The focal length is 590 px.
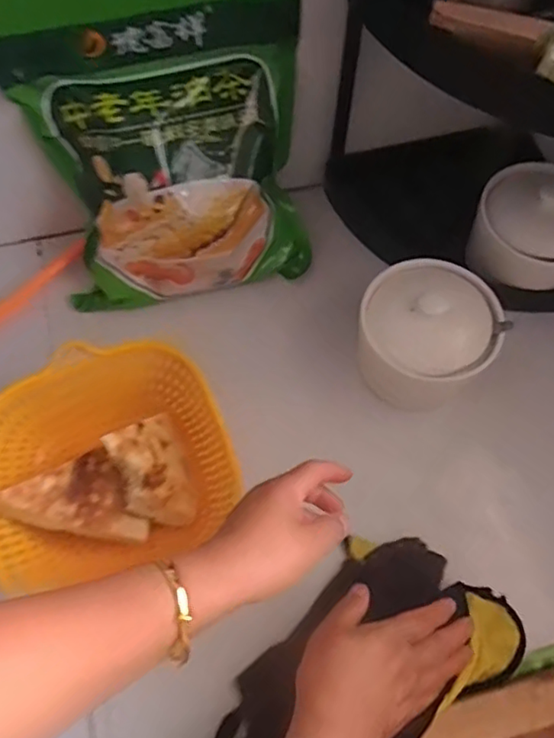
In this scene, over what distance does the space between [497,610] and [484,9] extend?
0.479m

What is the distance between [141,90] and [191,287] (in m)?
0.191

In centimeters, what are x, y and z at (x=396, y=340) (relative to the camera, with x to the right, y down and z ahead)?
(10.6, -2.5, 52.5)

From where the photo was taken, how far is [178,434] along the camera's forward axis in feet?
1.799

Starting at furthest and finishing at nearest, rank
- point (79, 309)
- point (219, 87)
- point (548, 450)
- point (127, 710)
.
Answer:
1. point (548, 450)
2. point (79, 309)
3. point (219, 87)
4. point (127, 710)

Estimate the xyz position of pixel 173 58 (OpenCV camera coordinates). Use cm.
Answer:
(-9.1, -27.3, 51.9)

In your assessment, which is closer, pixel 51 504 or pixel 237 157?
pixel 51 504

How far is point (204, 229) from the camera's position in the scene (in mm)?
571

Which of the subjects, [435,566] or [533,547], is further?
[533,547]

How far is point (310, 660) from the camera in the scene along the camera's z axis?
416mm

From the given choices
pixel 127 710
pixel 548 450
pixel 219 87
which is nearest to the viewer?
pixel 127 710

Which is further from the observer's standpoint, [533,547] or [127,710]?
[533,547]

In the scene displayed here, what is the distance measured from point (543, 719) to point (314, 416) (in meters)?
0.371

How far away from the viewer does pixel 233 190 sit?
57.0 cm

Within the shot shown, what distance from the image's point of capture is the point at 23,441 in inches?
21.40

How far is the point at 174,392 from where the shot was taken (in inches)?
22.40

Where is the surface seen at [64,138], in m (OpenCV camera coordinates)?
(-0.193, -0.210, 0.538)

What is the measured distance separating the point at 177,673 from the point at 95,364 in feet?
0.889

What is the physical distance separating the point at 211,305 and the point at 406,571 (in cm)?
33.5

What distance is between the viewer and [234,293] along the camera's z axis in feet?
2.124

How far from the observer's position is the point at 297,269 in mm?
653

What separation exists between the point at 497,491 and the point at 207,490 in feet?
1.511

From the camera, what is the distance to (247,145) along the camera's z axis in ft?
1.840
